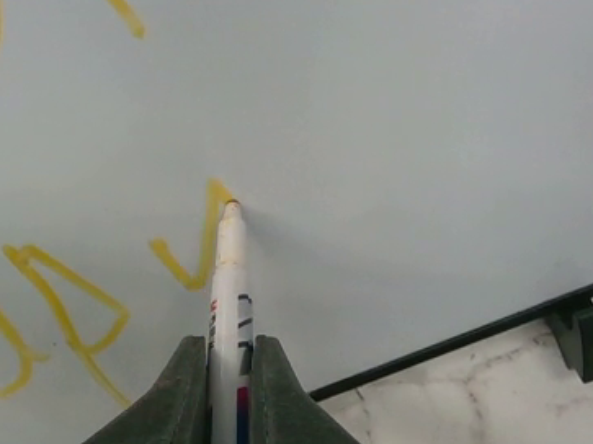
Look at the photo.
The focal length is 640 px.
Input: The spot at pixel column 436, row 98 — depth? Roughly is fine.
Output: 175 mm
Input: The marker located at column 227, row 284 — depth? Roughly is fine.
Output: 153 mm
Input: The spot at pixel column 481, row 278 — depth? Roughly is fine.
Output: 209 mm
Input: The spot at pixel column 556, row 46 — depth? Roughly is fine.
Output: 173 mm
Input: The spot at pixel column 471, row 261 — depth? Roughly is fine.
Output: 204 mm
